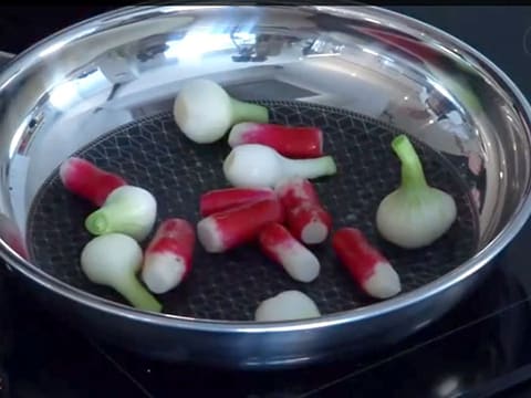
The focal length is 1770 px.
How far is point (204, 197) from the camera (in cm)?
93.2
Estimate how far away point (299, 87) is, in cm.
103.3
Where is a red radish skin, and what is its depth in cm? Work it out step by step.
Position in the image: (280, 138)
Edge pixels: (230, 132), (322, 144)
Size in the image = sqrt((322 - 230)^2 + (144 - 132)^2) = 93 px
Actual size ≈ 5.1 cm
Distance = focal length * actual size / size in the image = 1770 * 5.1 / 93 = 97.1 cm
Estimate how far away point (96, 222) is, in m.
0.902
